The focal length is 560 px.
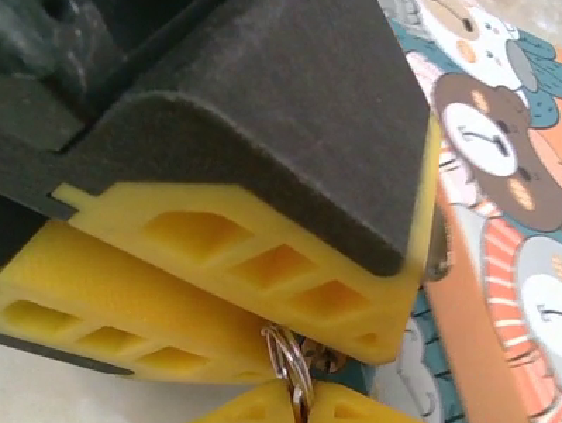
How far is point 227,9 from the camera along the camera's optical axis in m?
0.06

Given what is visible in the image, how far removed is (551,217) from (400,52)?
8.0 cm

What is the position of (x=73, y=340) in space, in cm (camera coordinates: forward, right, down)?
(8.6, -3.2, 2.0)

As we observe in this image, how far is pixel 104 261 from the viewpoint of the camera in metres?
0.08

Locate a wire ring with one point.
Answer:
[290,361]

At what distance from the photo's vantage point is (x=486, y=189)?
0.13 metres

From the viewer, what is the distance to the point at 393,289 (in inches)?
2.78

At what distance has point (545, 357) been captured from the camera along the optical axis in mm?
112

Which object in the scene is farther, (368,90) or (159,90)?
(368,90)

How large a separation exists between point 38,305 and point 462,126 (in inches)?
4.17

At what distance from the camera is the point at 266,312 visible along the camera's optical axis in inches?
3.02

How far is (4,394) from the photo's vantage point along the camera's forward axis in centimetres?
13.7

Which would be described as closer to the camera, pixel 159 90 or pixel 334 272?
pixel 159 90

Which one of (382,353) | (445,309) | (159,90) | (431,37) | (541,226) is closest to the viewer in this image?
(159,90)

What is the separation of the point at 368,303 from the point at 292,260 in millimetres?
13

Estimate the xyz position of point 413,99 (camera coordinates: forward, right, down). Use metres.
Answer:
(0.081, 0.020, -0.017)

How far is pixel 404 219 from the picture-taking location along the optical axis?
0.07 metres

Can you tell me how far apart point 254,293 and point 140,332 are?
0.02m
